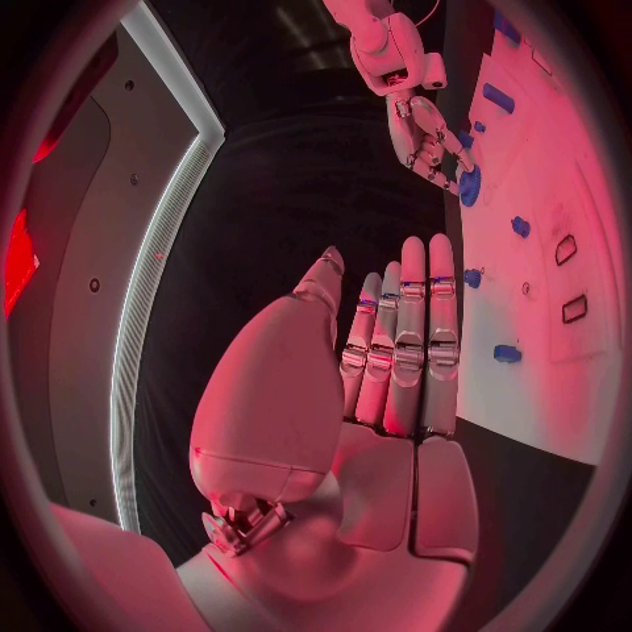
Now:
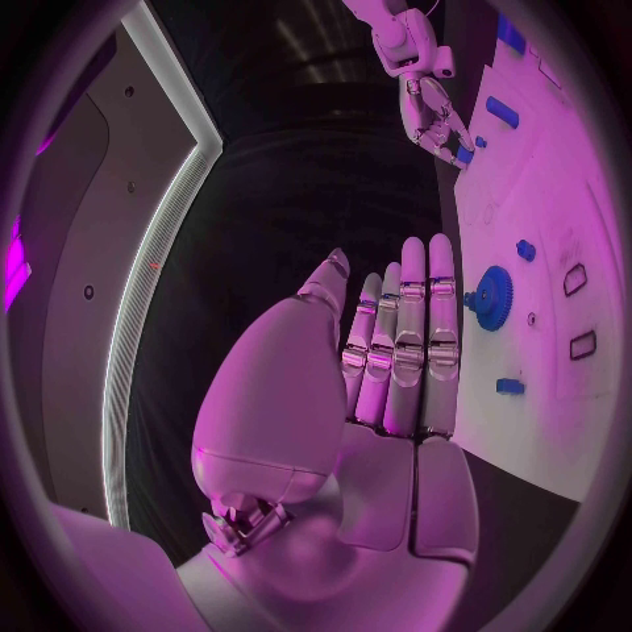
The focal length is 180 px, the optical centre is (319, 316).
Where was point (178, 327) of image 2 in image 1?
[184, 314]
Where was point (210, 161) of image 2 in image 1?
[212, 149]
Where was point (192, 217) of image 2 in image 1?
[196, 207]
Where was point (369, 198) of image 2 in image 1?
[372, 183]
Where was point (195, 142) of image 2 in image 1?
[197, 132]
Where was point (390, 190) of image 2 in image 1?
[393, 175]
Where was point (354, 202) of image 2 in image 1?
[358, 187]
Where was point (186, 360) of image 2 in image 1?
[193, 346]
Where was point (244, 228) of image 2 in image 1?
[248, 215]
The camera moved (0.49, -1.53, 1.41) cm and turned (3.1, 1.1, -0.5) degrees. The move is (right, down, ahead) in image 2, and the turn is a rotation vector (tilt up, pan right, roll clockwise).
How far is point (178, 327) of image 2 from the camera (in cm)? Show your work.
Same point in image 1: (184, 314)
Lens distortion: too large to triangulate
Depth by eye ≈ 77.4 cm
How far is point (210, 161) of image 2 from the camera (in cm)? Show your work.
Same point in image 1: (212, 149)
Lens distortion: too large to triangulate
Depth by eye ≈ 113.9 cm
